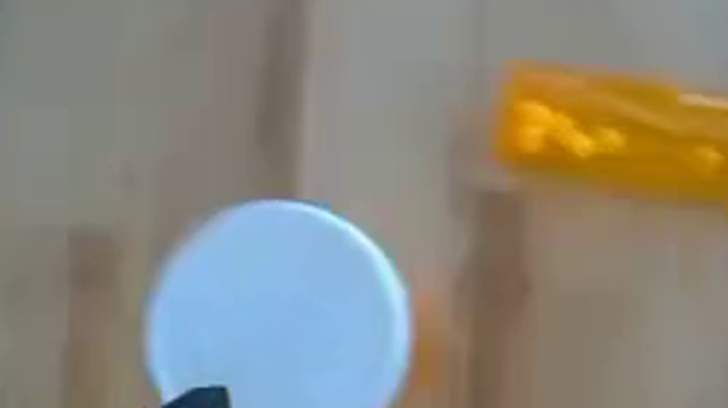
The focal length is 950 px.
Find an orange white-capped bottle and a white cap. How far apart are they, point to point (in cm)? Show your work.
Orange white-capped bottle: pixel (620, 130), depth ≈ 21.4 cm
White cap: pixel (274, 300), depth ≈ 16.1 cm
Difference in the image plane ≈ 7.9 cm
Depth difference = 21.4 − 16.1 = 5.3 cm
Total distance = √(difference in the image plane² + depth difference²) = √(7.9² + 5.3²) = 9.5 cm
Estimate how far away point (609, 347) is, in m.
0.216
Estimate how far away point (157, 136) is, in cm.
24.1
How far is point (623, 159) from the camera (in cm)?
21.4
